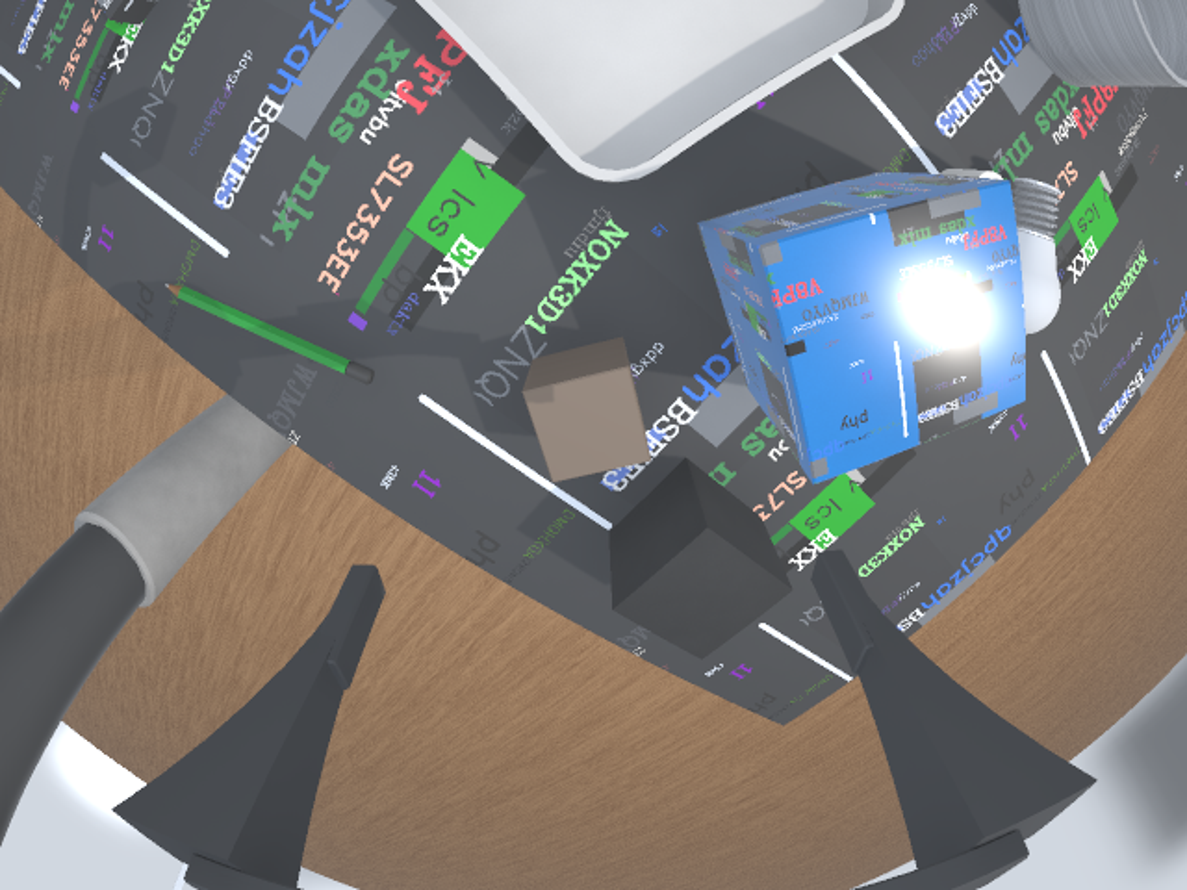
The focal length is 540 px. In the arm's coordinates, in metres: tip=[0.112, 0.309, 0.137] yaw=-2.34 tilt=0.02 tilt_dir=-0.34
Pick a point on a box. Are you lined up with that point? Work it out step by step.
Box: at (874, 312)
Where the gripper would land: (595, 419)
Offset right in the picture ≈ 0.081 m
Offset up in the picture ≈ 0.055 m
Picture right, in the arm's axes = (cos(yaw), sin(yaw)) = (cos(-2.34), sin(-2.34)) = (-0.696, -0.718)
Picture up, in the arm's axes = (-sin(yaw), cos(yaw)) = (0.718, -0.696)
Move = offset right · picture right + offset up · picture up = 0.081 · (-0.696, -0.718) + 0.055 · (0.718, -0.696) = (-0.017, -0.096) m
Target = tip + move = (0.112, 0.309) + (-0.017, -0.096) = (0.095, 0.213) m
Distance to move = √((-0.017)² + (-0.096)²) = 0.097 m
Lined up (within 0.02 m)? 0.097 ≥ 0.02, so no
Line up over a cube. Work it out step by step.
Cube: at (587, 410)
Where the gripper would land: (595, 419)
Offset right in the picture ≈ -0.003 m
Offset up in the picture ≈ 0.004 m
Picture right, in the arm's axes = (cos(yaw), sin(yaw)) = (cos(-2.34), sin(-2.34)) = (-0.696, -0.718)
Picture up, in the arm's axes = (-sin(yaw), cos(yaw)) = (0.718, -0.696)
Move = offset right · picture right + offset up · picture up = -0.003 · (-0.696, -0.718) + 0.004 · (0.718, -0.696) = (0.005, -0.001) m
Target = tip + move = (0.112, 0.309) + (0.005, -0.001) = (0.117, 0.308) m
Distance to move = √(0.005² + (-0.001)²) = 0.005 m
Lined up before the move (within 0.02 m)? 0.005 < 0.02, so yes
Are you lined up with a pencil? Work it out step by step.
Pencil: at (275, 334)
Where the gripper would land: (595, 419)
Offset right in the picture ≈ -0.151 m
Offset up in the picture ≈ 0.035 m
Picture right, in the arm's axes = (cos(yaw), sin(yaw)) = (cos(-2.34), sin(-2.34)) = (-0.696, -0.718)
Picture up, in the arm's axes = (-sin(yaw), cos(yaw)) = (0.718, -0.696)
Move = offset right · picture right + offset up · picture up = -0.151 · (-0.696, -0.718) + 0.035 · (0.718, -0.696) = (0.130, 0.084) m
Target = tip + move = (0.112, 0.309) + (0.130, 0.084) = (0.242, 0.393) m
Distance to move = √(0.130² + 0.084²) = 0.155 m
Lined up (within 0.02 m)? 0.155 ≥ 0.02, so no
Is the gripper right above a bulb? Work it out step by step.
Bulb: at (1037, 251)
Where the gripper would land: (595, 419)
Offset right in the picture ≈ 0.201 m
Offset up in the picture ≈ 0.079 m
Picture right, in the arm's axes = (cos(yaw), sin(yaw)) = (cos(-2.34), sin(-2.34)) = (-0.696, -0.718)
Picture up, in the arm's axes = (-sin(yaw), cos(yaw)) = (0.718, -0.696)
Move = offset right · picture right + offset up · picture up = 0.201 · (-0.696, -0.718) + 0.079 · (0.718, -0.696) = (-0.083, -0.199) m
Target = tip + move = (0.112, 0.309) + (-0.083, -0.199) = (0.029, 0.110) m
Distance to move = √((-0.083)² + (-0.199)²) = 0.216 m
Lined up (within 0.02 m)? 0.216 ≥ 0.02, so no
